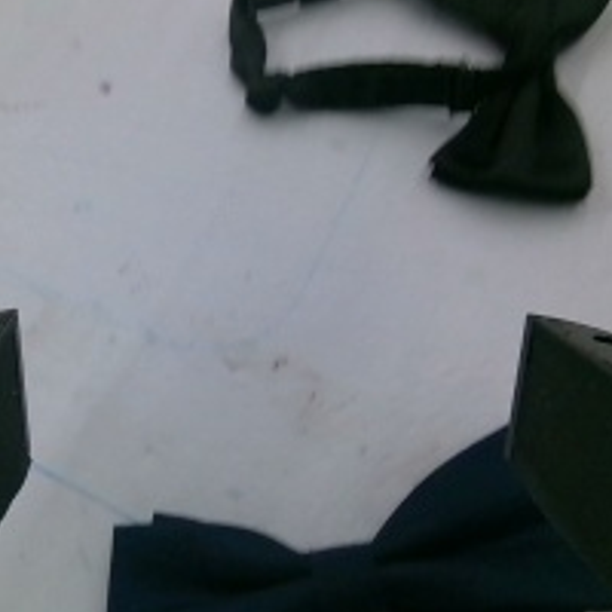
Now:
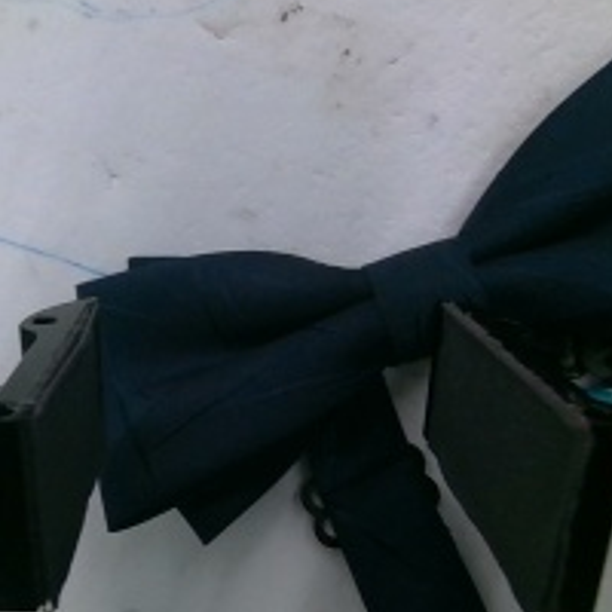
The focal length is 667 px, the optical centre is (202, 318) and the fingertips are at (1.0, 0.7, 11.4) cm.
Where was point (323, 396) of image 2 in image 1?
out of view
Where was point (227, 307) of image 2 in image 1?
[215, 562]
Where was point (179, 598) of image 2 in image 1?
out of view
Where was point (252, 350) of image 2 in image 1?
[225, 595]
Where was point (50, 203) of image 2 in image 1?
[104, 462]
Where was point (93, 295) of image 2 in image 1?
[124, 536]
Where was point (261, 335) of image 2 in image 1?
[233, 585]
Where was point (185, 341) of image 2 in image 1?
[180, 581]
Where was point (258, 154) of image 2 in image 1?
[248, 453]
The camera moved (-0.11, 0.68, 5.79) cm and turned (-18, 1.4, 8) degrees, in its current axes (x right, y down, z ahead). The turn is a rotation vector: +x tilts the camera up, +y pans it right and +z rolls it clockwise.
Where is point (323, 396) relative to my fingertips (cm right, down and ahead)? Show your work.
Same point in image 1: out of view, so can't triangulate
Depth ≈ 9.6 cm
Right of the camera = (x - centre x) × depth / focal length = (323 - 202) × 9.6 / 667 = 1.7 cm
Down from the camera = (y - centre y) × depth / focal length = (396 - 318) × 9.6 / 667 = 1.1 cm
From the fingertips = (right, down, depth) - fingertips = (1.7, 1.1, 9.6) - (1.0, 0.7, 11.4) = (0.7, 0.4, -1.8) cm
Would closing now pinch that exact spot? yes
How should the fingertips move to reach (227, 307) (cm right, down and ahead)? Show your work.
Same point in image 1: (215, 562)
Lens distortion: small
With the camera's turn undone = (215, 562) rotated by (18, -1.4, -8) degrees = (216, 340)
Shift in y = 340 - 307 = 33 px
Pixels from centre = 340 - 318 = 22 px
Depth = (focal length × move down - pixels from centre × move ahead) / shift = (667 × 0.68 - 22 × 5.79) / 33 = (453.56 - 127.38) / 33 = 326.18 / 33 = 9.9 cm
Right of the camera = (x - centre x) × depth / focal length = (227 - 202) × 9.9 / 667 = 0.4 cm
Down from the camera = (y - centre y) × depth / focal length = (307 - 318) × 9.9 / 667 = -0.2 cm
From the fingertips = (right, down, depth) - fingertips = (0.4, -0.2, 9.9) - (1.0, 0.7, 11.4) = (-0.6, -0.9, -1.5) cm
Would closing now pinch that exact spot? maybe
